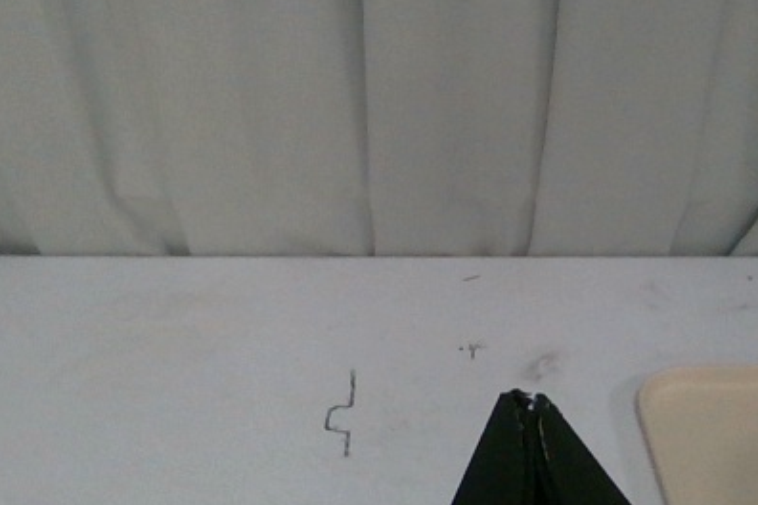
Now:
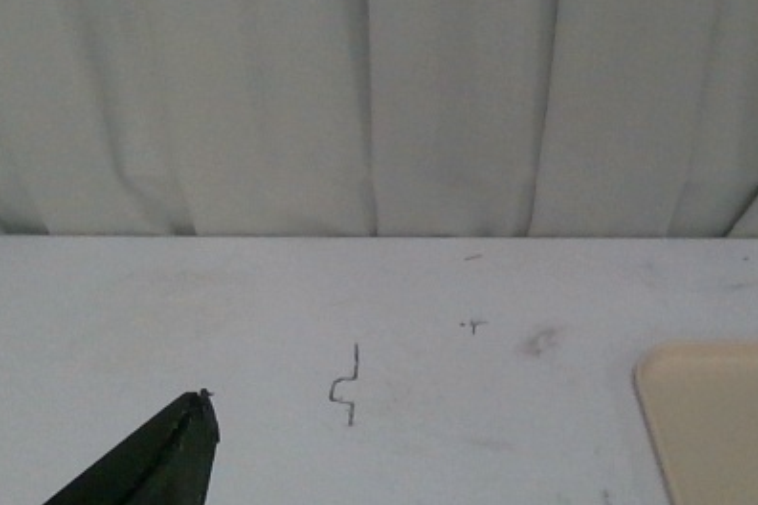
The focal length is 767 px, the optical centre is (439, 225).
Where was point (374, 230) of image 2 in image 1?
[371, 250]
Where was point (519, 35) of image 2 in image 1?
[518, 53]
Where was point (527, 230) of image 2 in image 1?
[527, 249]
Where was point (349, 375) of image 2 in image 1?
[345, 403]
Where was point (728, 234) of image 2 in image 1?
[731, 252]
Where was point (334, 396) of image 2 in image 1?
[329, 425]
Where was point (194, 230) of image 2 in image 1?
[188, 250]
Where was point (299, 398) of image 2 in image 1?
[294, 427]
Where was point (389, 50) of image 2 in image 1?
[385, 69]
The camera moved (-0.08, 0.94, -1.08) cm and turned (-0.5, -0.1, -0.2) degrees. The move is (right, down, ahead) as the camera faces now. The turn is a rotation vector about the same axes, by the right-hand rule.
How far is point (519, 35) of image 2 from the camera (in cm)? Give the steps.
In image 1: (518, 53)
Lens distortion: small
Without the rotation = (518, 53) rotated by (0.5, 0.1, 0.2) degrees = (520, 46)
Disparity in y = 46 - 35 = 11 px
Pixels from centre = 46 - 225 = -179 px
Depth = (focal length · move down - pixels from centre · move ahead) / disparity = (767 · 0.94 - (-179) · (-1.08)) / 11 = (720.98 - 193.32) / 11 = 527.66 / 11 = 48.0 cm
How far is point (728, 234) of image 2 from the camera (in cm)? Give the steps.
In image 1: (731, 252)
Lens distortion: small
Without the rotation = (731, 252) rotated by (0.5, 0.1, 0.2) degrees = (732, 246)
Disparity in y = 246 - 234 = 12 px
Pixels from centre = 246 - 225 = 21 px
Depth = (focal length · move down - pixels from centre · move ahead) / disparity = (767 · 0.94 - 21 · (-1.08)) / 12 = (720.98 - (-22.68)) / 12 = 743.66 / 12 = 62.0 cm
